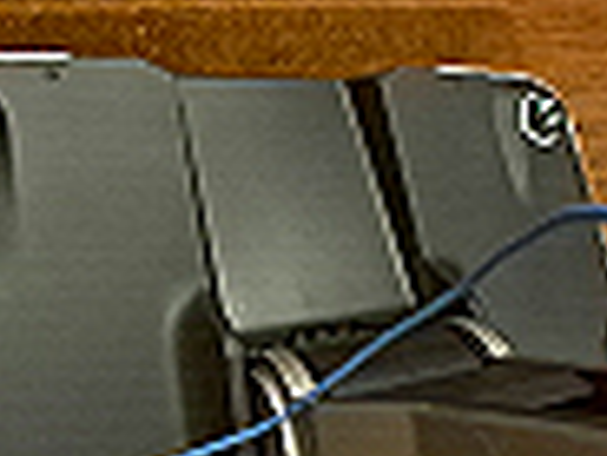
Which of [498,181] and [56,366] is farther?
[498,181]

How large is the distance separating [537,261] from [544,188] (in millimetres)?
78

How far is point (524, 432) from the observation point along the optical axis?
0.750 feet

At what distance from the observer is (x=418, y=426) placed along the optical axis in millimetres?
267

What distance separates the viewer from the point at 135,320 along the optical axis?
0.41m

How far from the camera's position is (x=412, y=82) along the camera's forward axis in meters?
0.57

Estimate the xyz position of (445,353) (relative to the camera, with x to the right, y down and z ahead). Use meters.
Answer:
(0.094, 0.083, 0.390)

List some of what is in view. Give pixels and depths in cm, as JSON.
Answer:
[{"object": "wooden floor", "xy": [247, 23], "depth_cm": 78.1}]

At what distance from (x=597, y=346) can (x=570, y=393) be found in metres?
0.33

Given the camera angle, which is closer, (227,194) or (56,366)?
(56,366)

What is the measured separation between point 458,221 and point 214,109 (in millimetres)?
241

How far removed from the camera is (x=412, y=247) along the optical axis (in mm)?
528

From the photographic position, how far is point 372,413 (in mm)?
296

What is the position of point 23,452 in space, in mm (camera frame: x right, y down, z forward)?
(-174, 140, 368)

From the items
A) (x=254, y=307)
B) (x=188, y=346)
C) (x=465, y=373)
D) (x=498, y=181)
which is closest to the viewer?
(x=465, y=373)

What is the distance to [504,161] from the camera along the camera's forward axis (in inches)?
23.16

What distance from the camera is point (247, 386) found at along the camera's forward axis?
378mm

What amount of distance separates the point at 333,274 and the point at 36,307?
23.4cm
